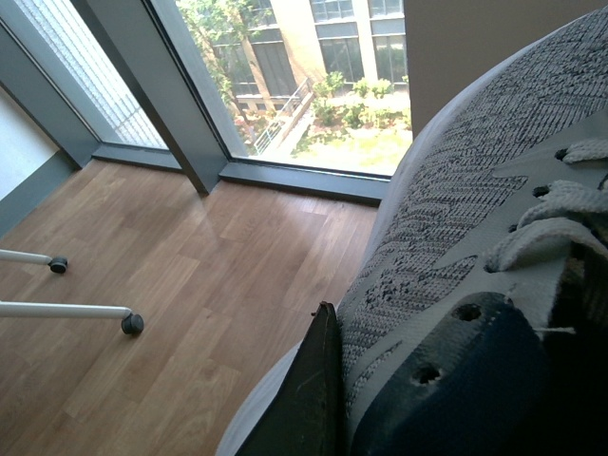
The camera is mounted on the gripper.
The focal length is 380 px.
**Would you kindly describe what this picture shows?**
A grey knit shoe with laces is seen very close up on the right, with a wood-look floor, white legs on casters and large windows overlooking greenery and a building behind it.

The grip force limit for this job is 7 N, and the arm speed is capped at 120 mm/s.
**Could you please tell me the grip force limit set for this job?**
7 N

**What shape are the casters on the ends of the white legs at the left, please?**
The casters are round, like small wheels.

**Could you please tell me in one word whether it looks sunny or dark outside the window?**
Sunny

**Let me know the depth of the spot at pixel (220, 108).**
Around 130.5 cm.

